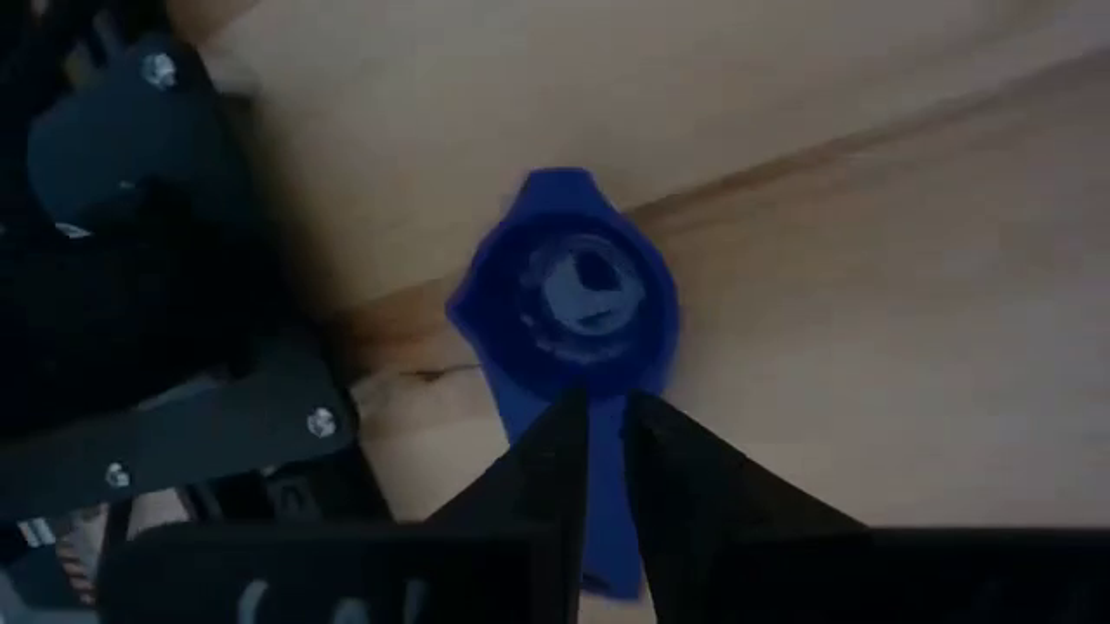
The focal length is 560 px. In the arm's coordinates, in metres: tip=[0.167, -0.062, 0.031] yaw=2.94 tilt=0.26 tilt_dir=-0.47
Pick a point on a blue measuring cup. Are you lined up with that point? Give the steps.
Blue measuring cup: at (573, 302)
Where the gripper would land: (630, 361)
Error right in the image ≈ -0.015 m
Error up in the image ≈ 0.013 m
Image right, in the arm's axes = (cos(yaw), sin(yaw)) = (cos(2.94), sin(2.94)) = (-0.980, 0.200)
Image up, in the arm's axes = (-sin(yaw), cos(yaw)) = (-0.200, -0.980)
Move = error right × image right + error up × image up = -0.015 × (-0.980, 0.200) + 0.013 × (-0.200, -0.980) = (0.012, -0.016) m
New position = tip + move = (0.167, -0.062) + (0.012, -0.016) = (0.179, -0.078) m
Distance to move = √(0.012² + (-0.016)²) = 0.02000 m
Lined up (within 0.02 m)? 0.02000 ≥ 0.02, so no
